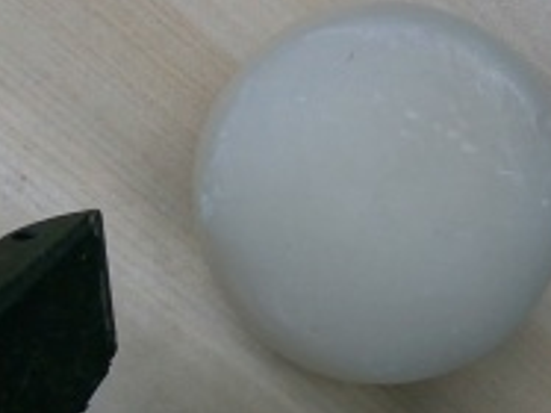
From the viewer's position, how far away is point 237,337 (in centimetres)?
14.3

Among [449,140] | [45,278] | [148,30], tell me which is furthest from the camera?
[148,30]

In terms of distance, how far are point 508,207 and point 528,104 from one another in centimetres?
1.7

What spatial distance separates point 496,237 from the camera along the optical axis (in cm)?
10.1

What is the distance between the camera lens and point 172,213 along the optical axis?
5.55 inches

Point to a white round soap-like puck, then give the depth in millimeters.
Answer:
(384,193), 100 millimeters

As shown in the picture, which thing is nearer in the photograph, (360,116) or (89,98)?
(360,116)

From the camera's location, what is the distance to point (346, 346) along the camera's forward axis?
0.105 meters

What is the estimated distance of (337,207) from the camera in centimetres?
10.1

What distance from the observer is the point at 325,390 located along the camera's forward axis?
14.4 cm

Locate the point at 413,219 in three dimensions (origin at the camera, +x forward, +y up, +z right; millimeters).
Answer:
(100, -2, 22)

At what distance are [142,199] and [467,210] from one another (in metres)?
0.071

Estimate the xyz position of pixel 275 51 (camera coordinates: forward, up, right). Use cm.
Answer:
(10.3, 2.5, 0.0)

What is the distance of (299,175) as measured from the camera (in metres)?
0.101

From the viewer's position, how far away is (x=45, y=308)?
3.06 inches

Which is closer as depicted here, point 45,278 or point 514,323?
point 45,278

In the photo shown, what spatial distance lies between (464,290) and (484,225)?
0.011 m

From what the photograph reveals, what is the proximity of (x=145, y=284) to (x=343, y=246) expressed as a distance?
0.187 ft
